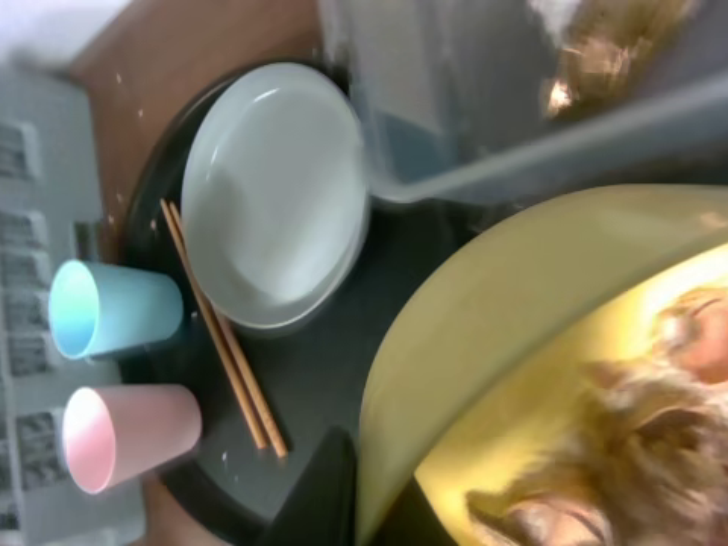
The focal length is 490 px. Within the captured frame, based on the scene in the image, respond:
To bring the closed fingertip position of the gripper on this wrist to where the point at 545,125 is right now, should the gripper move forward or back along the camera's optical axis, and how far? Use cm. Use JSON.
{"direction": "forward", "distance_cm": 17.1}

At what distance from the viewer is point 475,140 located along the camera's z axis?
0.941 feet

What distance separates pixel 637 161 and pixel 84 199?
1.624 feet

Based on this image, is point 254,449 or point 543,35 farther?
point 254,449

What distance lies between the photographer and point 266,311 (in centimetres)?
36.6

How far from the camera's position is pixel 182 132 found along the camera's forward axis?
421mm

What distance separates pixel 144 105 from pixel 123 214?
110 mm

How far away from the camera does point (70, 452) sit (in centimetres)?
37.2

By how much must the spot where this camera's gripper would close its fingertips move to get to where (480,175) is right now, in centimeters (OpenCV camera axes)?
(4.4, -7.1, 8.7)

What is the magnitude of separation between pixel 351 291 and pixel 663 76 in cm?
21.1

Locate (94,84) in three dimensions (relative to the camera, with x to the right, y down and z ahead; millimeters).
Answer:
(-295, -207, 530)

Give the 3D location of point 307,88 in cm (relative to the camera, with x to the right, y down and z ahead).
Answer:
(-4.1, -13.3, 35.4)

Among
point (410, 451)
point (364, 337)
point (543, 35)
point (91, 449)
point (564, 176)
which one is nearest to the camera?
point (410, 451)

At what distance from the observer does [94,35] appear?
53.6 cm

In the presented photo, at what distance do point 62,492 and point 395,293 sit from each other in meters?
0.340

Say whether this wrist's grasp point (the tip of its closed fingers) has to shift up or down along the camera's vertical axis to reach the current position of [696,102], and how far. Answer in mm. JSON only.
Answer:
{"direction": "up", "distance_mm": 90}

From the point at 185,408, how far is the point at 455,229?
26.6 centimetres

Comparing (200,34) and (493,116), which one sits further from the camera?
(200,34)

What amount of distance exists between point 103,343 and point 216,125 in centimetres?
19.0

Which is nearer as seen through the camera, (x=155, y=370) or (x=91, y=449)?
(x=91, y=449)

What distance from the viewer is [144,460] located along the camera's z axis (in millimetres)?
364

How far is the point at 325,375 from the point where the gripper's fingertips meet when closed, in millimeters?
252

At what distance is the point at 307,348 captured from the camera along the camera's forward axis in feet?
1.160

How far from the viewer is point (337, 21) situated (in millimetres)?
349

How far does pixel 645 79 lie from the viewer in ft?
0.788

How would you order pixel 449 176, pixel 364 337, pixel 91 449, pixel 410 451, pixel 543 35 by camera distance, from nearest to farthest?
pixel 410 451 → pixel 449 176 → pixel 543 35 → pixel 364 337 → pixel 91 449

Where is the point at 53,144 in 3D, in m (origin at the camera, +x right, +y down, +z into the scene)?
(-0.312, -0.129, 0.486)
